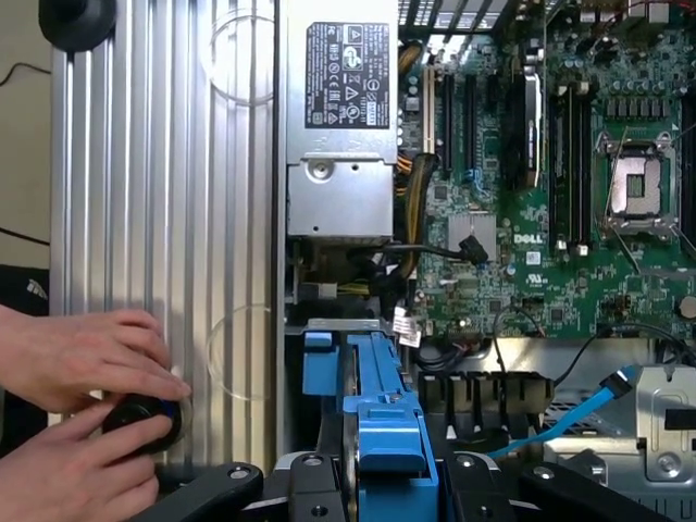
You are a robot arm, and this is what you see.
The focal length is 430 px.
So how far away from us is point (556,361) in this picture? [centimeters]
It's 41.6 cm away.
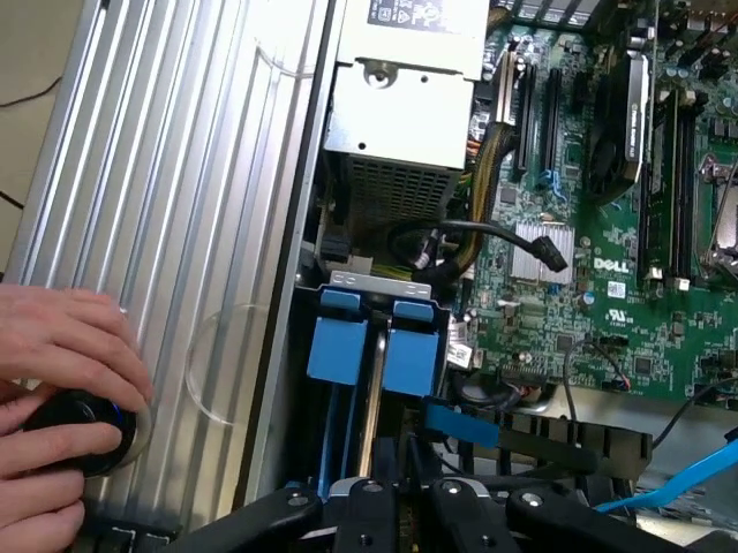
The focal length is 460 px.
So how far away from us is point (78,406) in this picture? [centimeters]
It's 29.4 cm away.
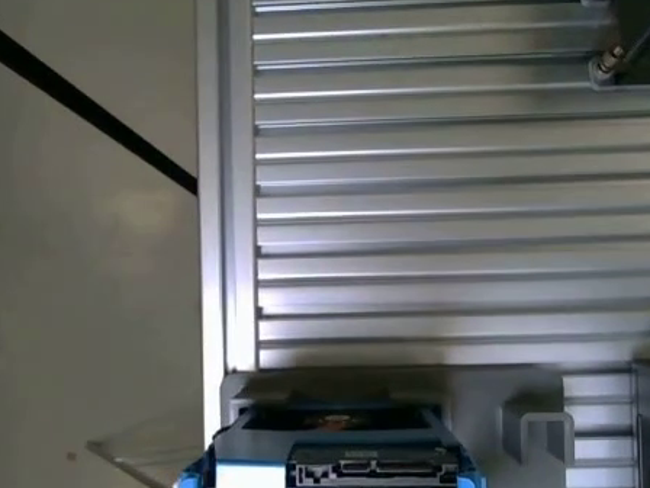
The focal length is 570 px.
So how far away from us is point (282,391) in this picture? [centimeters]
It's 34.1 cm away.
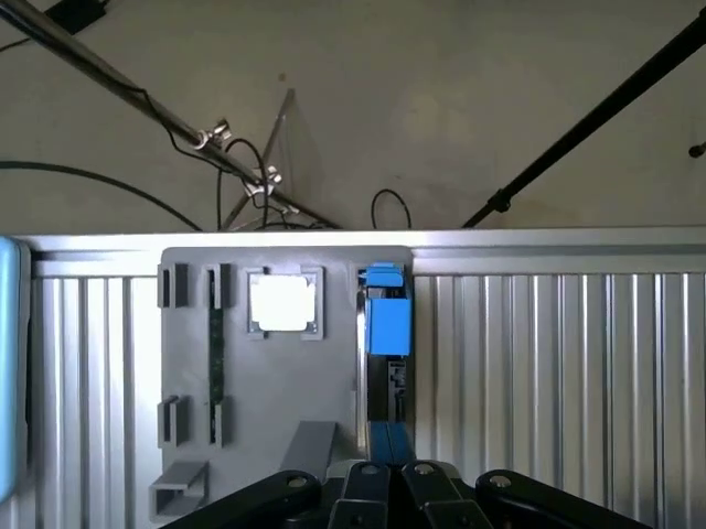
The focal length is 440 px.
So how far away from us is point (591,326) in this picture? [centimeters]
It's 35.0 cm away.
